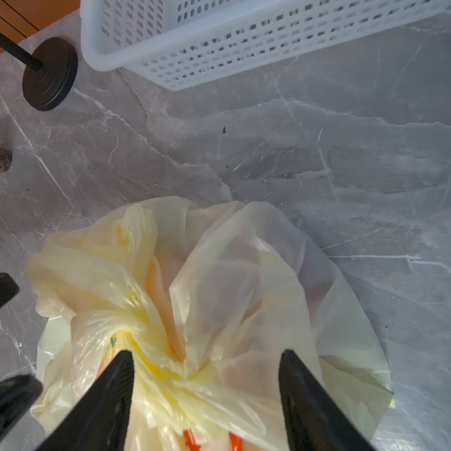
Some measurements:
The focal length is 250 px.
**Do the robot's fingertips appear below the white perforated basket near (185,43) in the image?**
Yes

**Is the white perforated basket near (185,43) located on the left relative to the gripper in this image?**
Yes

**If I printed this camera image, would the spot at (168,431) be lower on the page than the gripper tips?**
Yes

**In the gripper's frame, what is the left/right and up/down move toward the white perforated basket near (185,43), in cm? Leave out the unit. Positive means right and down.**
(-1.3, -11.3)

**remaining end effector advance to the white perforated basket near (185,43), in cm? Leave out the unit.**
17.3

